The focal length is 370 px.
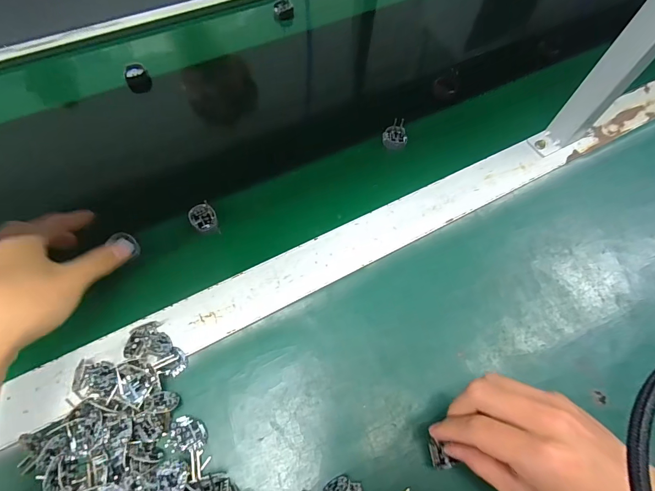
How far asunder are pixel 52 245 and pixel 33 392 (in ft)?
0.414

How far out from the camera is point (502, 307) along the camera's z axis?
1.155ft

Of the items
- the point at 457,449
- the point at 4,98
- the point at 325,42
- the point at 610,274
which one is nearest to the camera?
the point at 457,449

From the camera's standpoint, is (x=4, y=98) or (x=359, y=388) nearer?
(x=359, y=388)

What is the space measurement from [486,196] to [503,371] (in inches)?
7.31

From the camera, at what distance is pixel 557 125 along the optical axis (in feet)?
1.447

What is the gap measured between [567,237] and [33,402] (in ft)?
1.697

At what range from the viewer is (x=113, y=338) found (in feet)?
1.067

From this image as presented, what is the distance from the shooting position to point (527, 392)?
0.819ft

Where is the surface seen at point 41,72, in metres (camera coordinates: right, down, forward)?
(-0.474, -0.287, 0.620)

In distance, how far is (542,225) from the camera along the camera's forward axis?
0.401 metres

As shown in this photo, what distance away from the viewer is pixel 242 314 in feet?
1.119

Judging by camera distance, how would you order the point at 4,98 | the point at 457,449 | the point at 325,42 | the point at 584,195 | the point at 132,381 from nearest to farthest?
the point at 457,449, the point at 132,381, the point at 584,195, the point at 4,98, the point at 325,42

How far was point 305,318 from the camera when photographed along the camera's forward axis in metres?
0.341

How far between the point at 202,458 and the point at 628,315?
0.400 meters

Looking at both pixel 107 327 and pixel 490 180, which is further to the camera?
pixel 490 180

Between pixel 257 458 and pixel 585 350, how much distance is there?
0.300 metres

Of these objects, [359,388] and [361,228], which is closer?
[359,388]

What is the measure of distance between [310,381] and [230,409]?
0.068 metres

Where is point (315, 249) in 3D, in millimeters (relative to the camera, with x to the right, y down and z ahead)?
(-12, 4, 372)

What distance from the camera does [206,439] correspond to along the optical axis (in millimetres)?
296

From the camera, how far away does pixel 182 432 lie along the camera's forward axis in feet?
0.966

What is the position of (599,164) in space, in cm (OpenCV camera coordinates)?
(32.3, -9.6, 44.5)
